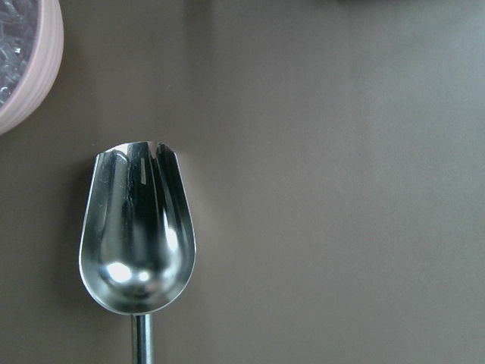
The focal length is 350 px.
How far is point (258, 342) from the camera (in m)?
0.35
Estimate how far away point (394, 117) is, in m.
0.34
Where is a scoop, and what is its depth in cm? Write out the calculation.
Position in the image: (136, 227)
Opposite edges: (80, 244), (194, 259)
Size in the image = √((194 - 80)² + (259 - 244)²) = 115 px
Real size ≈ 9.9 cm
Distance from the camera = focal length × real size / size in the image = 350 × 9.9 / 115 = 30.1 cm
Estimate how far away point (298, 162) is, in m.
0.34
